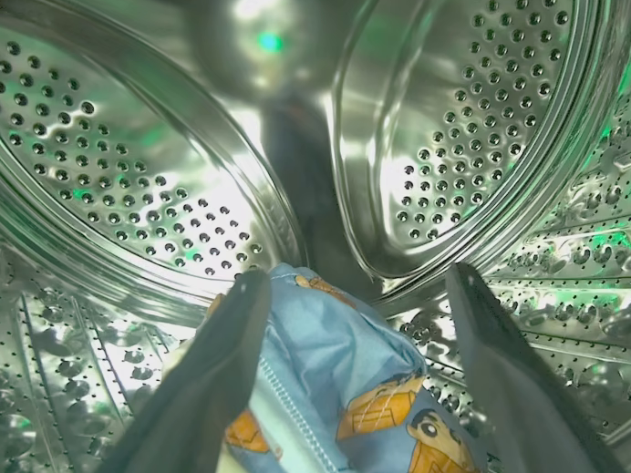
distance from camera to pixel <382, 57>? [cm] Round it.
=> 32 centimetres.
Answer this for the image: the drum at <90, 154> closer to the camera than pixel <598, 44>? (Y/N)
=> N.
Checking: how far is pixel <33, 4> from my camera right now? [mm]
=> 322 millimetres.
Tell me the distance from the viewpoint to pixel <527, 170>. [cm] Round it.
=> 38 centimetres.
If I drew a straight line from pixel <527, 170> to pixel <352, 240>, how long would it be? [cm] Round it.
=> 17 centimetres.
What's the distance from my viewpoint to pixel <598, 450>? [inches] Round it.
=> 2 inches.
